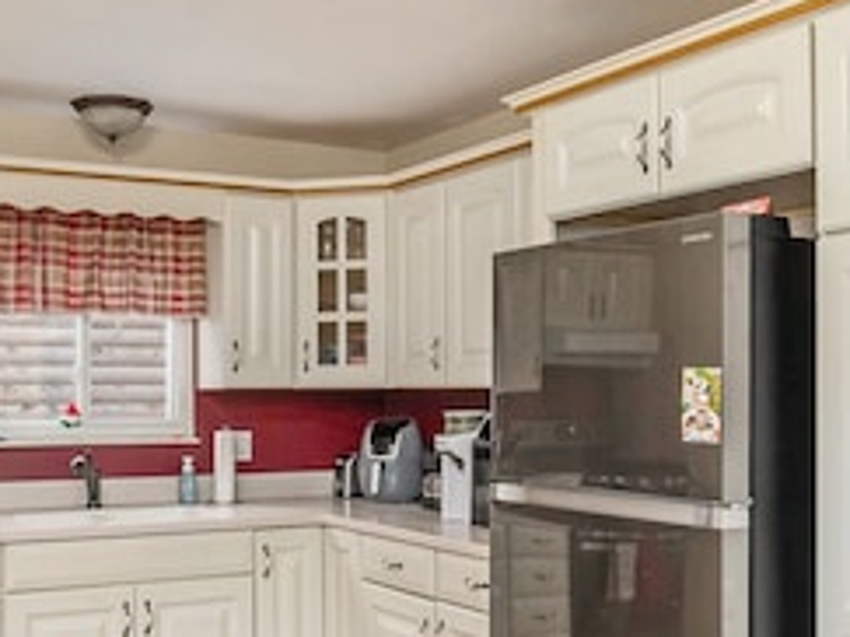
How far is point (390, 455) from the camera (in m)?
4.633
